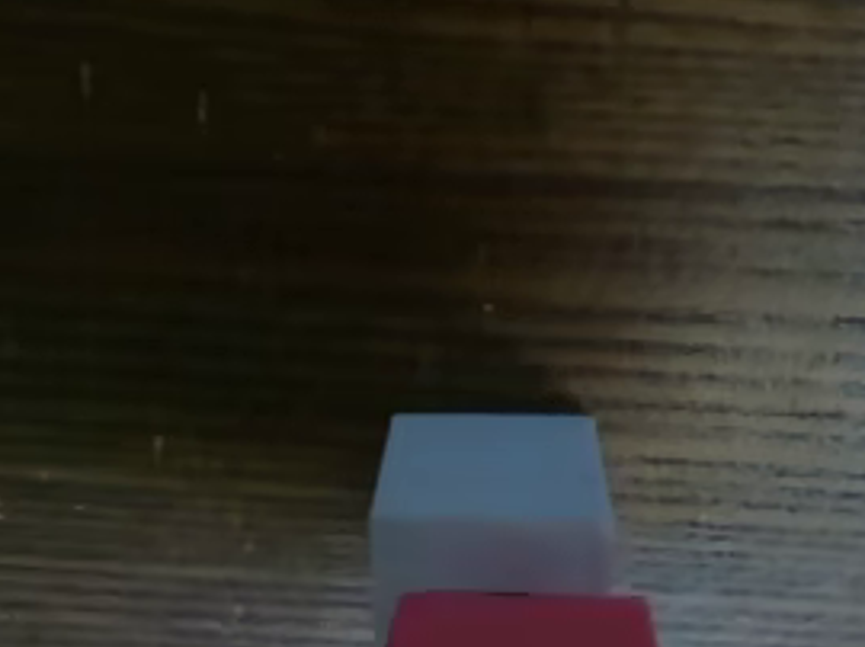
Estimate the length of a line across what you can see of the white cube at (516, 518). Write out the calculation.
Actual span ≈ 2.7 cm
Opposite edges: (368, 530), (611, 511)
Apparent span = sqrt((611 - 368)^2 + (530 - 511)^2) = 244 px
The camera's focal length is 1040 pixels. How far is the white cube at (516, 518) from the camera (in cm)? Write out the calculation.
Depth = focal length * actual span / apparent span = 1040 * 2.7 / 244 = 11.5 cm
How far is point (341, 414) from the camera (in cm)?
13.2
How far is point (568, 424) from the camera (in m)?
0.129
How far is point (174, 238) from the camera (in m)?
0.124
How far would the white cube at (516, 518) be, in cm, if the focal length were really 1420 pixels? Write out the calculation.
Depth = focal length * actual span / apparent span = 1420 * 2.7 / 244 = 15.7 cm
